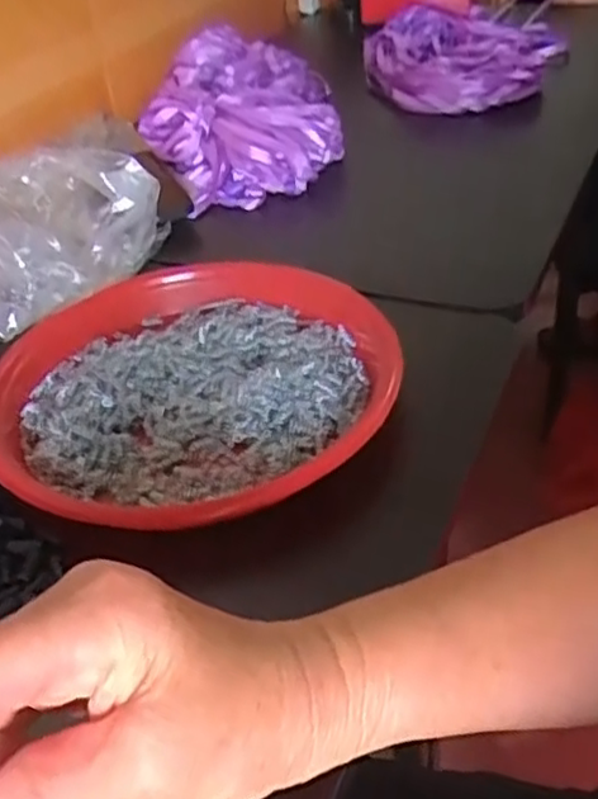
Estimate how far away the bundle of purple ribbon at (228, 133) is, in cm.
75.6
